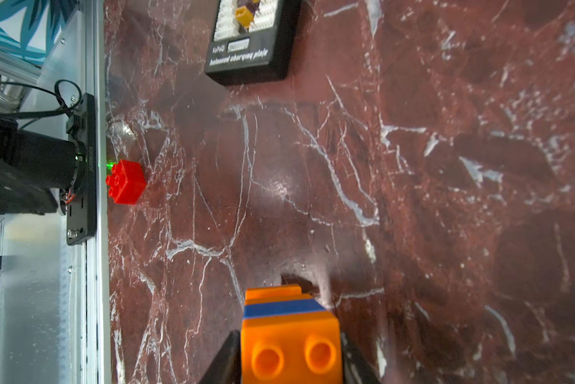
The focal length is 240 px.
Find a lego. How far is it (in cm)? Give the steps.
Pixel: (290, 337)
Opposite edges: (241, 355), (340, 352)
Apparent span = sqrt((340 - 241)^2 + (355 - 352)^2) = 99 px
True span ≈ 3.1 cm
Distance from the camera = focal length * true span / apparent span = 240 * 3.1 / 99 = 7.5 cm
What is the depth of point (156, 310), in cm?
22.3
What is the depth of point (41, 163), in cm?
28.6
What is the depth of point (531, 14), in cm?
9.7
